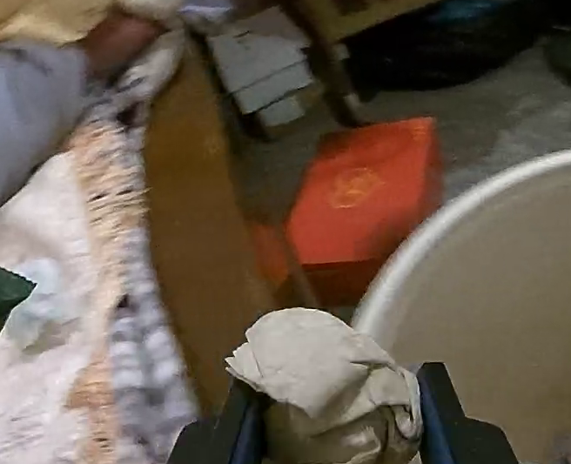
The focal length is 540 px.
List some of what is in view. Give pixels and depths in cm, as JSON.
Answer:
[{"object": "crumpled beige paper wad", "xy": [335, 409], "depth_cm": 10.1}, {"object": "red box", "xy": [370, 191], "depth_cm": 82.4}]

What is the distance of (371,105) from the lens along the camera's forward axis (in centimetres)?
116.2

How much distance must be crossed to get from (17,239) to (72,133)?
12.0 cm

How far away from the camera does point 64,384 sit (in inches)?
11.53

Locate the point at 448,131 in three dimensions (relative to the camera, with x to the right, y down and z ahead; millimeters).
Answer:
(322, -202, 1022)

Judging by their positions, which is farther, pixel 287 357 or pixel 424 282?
pixel 424 282

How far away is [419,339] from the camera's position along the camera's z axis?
0.811ft

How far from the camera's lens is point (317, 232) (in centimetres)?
80.5

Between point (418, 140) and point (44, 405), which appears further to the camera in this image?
point (418, 140)

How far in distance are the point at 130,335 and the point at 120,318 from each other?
0.02 meters

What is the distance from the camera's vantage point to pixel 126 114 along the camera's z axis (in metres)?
0.49

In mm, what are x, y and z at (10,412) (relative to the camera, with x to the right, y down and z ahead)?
(-174, 111, 292)

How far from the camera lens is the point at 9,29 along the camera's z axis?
0.44 metres

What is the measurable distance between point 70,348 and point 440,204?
0.72 m

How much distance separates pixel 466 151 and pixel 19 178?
2.549ft

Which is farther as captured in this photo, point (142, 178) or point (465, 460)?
point (142, 178)

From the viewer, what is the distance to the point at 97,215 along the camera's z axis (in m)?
0.38

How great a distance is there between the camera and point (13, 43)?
1.460ft
